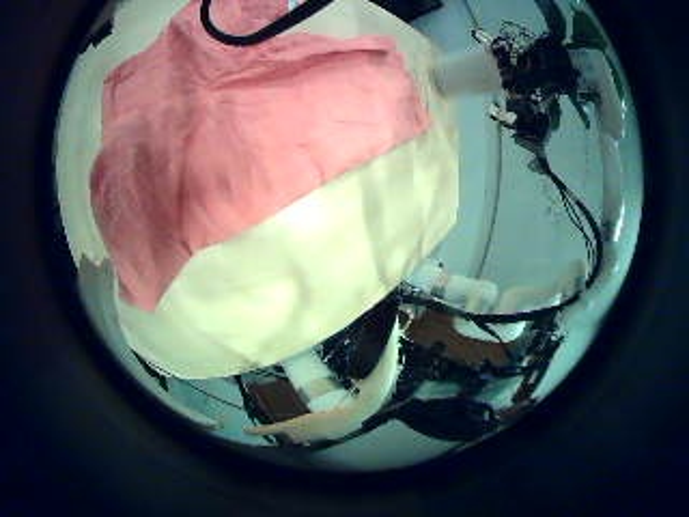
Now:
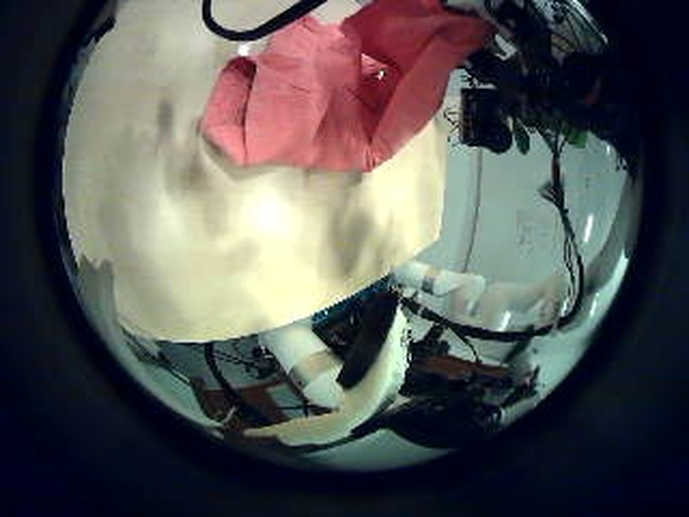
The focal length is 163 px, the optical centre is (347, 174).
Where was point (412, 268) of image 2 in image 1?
[424, 271]
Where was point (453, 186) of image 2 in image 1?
[469, 150]
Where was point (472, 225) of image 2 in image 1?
[494, 192]
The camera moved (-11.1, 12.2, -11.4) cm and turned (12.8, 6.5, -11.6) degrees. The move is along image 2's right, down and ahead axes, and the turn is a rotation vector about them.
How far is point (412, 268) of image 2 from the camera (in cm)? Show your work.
Same point in image 1: (424, 271)
Lens distortion: too large to triangulate
Depth by eye: about 49.7 cm
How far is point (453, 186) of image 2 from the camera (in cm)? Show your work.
Same point in image 1: (469, 150)
Lens distortion: too large to triangulate
Depth by eye: about 109.8 cm
